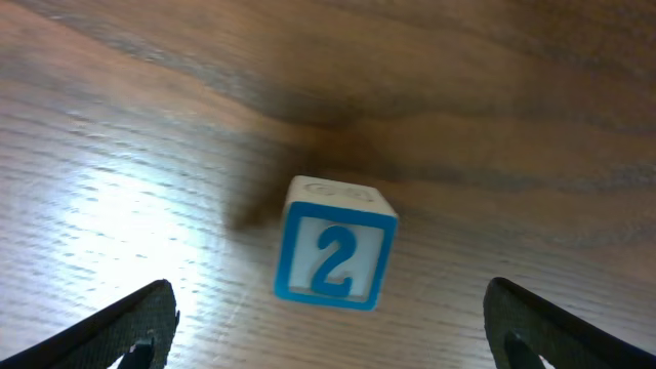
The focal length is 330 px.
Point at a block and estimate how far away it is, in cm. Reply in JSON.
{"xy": [340, 221], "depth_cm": 8.7}
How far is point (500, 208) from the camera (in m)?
0.120
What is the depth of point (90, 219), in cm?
11.5
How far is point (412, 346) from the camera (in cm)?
13.2
